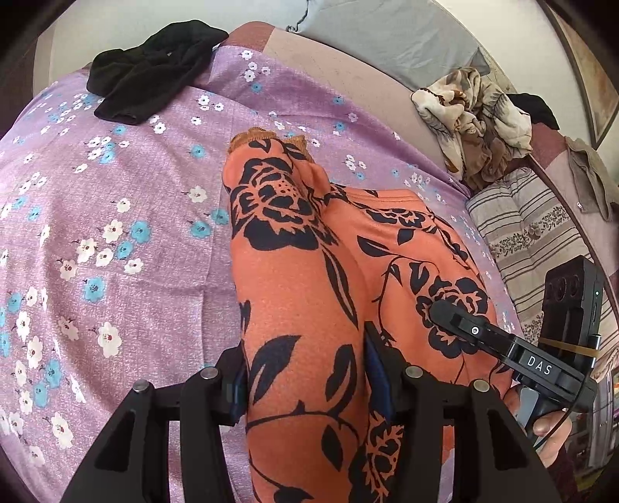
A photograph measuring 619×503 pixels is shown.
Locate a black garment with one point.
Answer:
[151, 73]

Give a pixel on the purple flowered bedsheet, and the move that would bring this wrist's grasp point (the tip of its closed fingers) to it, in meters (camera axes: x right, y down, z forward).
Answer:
[115,240], offset (-0.180, -0.059, 0.036)

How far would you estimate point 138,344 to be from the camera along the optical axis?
13.8 centimetres

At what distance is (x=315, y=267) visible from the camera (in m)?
0.097

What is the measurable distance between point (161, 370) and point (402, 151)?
0.615 m

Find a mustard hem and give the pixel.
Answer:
(252, 135)

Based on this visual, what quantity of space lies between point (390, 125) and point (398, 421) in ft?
1.941

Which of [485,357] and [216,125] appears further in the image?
[216,125]

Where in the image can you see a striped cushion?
(533, 240)

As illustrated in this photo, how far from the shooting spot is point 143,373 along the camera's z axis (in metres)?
0.128

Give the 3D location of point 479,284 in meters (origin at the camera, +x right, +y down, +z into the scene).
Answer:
(0.143, 0.015, 0.161)

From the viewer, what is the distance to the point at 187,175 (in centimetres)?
24.6

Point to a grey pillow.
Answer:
(379,35)

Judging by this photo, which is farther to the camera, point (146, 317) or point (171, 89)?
point (171, 89)

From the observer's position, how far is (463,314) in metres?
0.143

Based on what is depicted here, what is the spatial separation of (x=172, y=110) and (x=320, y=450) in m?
0.471

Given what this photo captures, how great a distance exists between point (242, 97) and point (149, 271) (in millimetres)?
417

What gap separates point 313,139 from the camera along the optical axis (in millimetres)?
402

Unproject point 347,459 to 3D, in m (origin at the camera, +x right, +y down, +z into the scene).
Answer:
(0.015, 0.075, 0.070)

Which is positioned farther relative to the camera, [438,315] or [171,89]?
[171,89]

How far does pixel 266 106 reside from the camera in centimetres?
41.4

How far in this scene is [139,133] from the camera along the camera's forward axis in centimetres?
24.5
